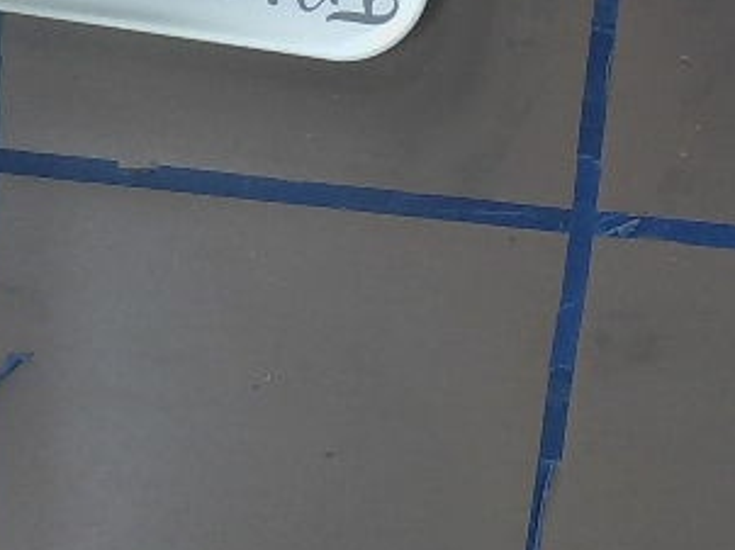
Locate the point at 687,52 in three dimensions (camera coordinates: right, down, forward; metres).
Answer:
(0.127, -0.088, 0.442)

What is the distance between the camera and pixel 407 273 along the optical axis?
46.5 cm

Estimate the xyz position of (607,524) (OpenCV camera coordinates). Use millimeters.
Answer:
(102, 106, 473)

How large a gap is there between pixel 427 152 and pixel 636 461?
15.6cm

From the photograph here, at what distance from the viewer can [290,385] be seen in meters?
0.475

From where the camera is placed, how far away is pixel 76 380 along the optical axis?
48.1 cm

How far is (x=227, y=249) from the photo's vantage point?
0.469m

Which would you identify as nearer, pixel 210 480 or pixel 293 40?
pixel 293 40

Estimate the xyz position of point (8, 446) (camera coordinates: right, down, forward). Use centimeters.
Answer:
(-15.0, 7.2, 48.7)

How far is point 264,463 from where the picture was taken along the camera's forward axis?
0.481 metres

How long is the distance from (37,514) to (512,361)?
8.34 inches

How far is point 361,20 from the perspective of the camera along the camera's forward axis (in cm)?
45.0

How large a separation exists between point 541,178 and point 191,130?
5.61 inches

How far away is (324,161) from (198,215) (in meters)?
0.056

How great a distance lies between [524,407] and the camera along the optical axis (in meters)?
0.469

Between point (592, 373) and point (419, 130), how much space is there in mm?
123

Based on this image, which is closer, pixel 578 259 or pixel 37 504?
pixel 578 259

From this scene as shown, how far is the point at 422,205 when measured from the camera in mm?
460

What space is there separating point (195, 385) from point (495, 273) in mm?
133

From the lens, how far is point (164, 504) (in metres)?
0.487
